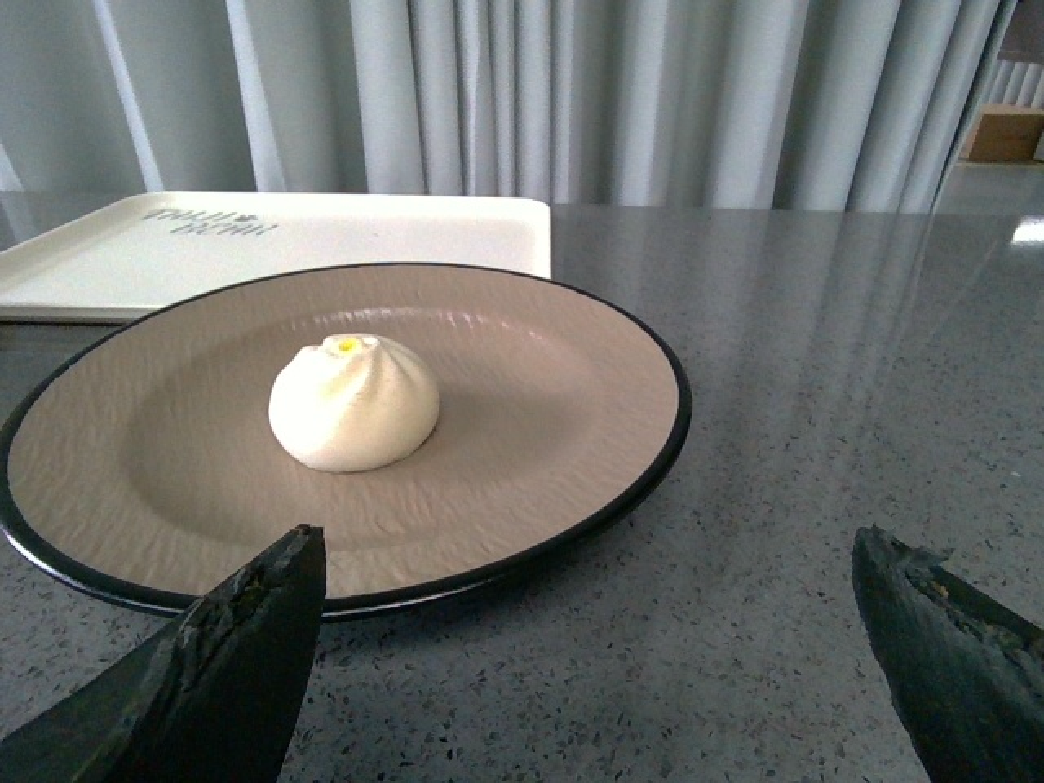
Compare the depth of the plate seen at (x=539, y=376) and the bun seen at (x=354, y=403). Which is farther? plate
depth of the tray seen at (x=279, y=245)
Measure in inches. 20.5
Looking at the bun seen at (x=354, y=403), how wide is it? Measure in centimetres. 5.9
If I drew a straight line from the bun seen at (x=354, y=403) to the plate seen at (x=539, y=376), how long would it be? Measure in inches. 3.4
